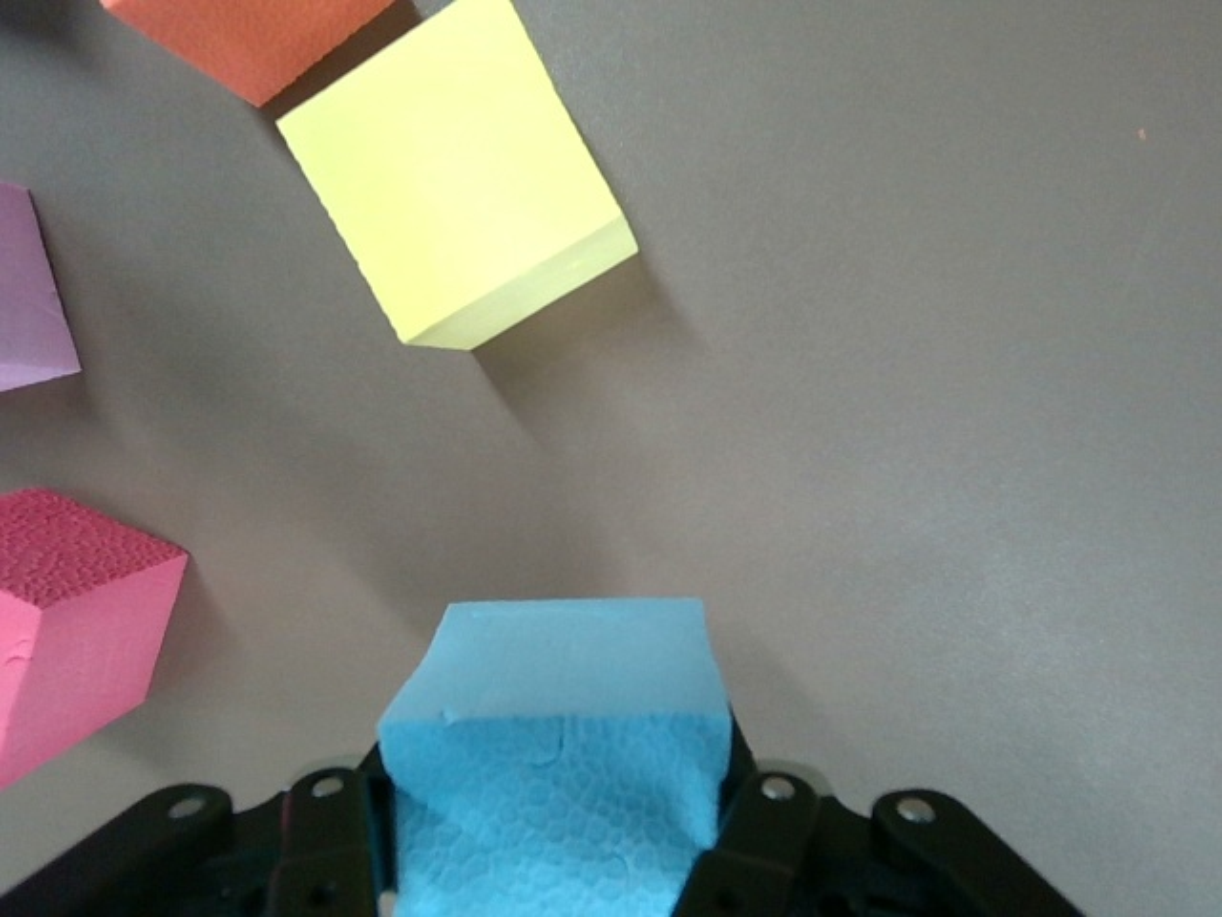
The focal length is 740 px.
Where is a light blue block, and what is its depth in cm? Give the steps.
Pixel: (554, 736)
Endpoints: (382, 758), (728, 758)
Apparent span = 728 - 382 = 346 px
Real span ≈ 5.5 cm
Distance = focal length · real span / apparent span = 740 · 5.5 / 346 = 11.8 cm
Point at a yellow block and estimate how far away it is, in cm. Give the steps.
Pixel: (447, 163)
Endpoints: (349, 241), (567, 115)
Apparent span = √((567 - 349)² + (241 - 115)²) = 252 px
Real span ≈ 5.9 cm
Distance = focal length · real span / apparent span = 740 · 5.9 / 252 = 17.3 cm
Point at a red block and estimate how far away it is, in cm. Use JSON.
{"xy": [86, 581], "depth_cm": 21.7}
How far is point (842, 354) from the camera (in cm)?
22.6
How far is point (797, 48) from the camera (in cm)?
21.6
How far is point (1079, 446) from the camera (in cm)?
22.2
